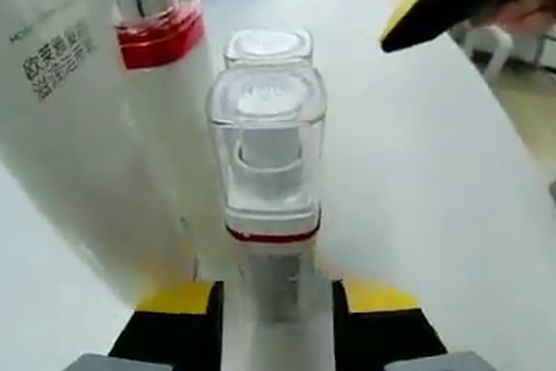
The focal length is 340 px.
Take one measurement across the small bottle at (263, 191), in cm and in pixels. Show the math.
Actual size ≈ 2.5 cm
Edges: (224, 192), (320, 191)
Size in pixels = √((320 - 224)² + (192 - 191)²) = 96 px
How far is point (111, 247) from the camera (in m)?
0.081
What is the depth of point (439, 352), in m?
0.062
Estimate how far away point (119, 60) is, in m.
0.083
